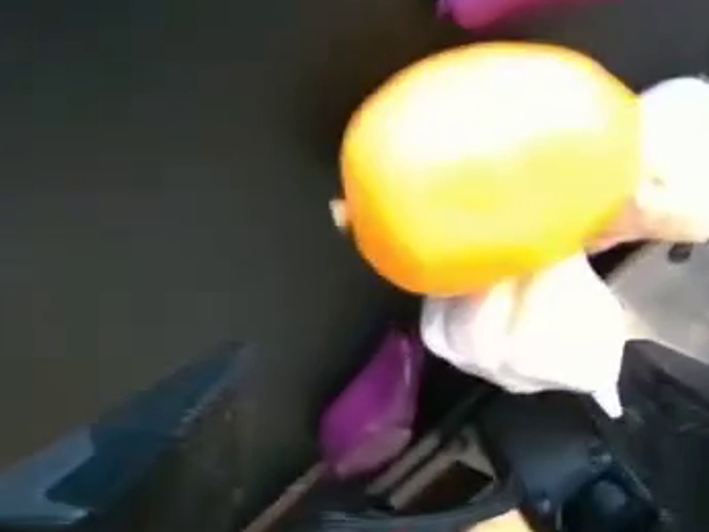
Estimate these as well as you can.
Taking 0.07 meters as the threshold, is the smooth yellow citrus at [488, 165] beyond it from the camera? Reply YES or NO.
YES
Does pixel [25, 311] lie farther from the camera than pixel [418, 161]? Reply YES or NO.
YES
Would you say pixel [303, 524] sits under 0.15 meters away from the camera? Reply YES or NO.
NO
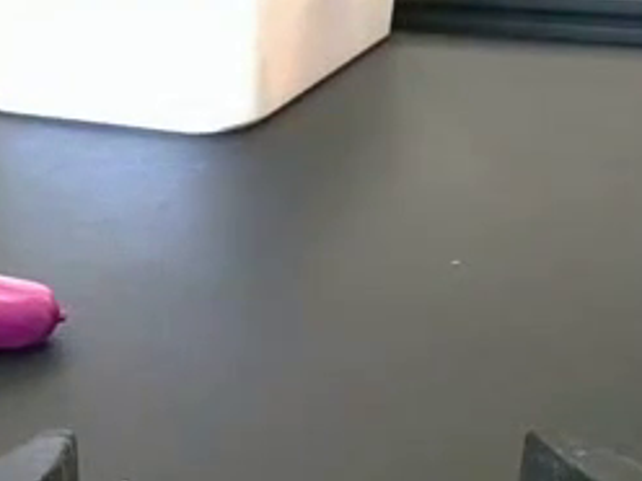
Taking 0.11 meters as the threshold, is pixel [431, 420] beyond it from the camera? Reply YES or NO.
YES
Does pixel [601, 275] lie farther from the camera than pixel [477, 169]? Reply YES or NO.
NO
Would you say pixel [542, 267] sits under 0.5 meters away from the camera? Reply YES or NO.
YES
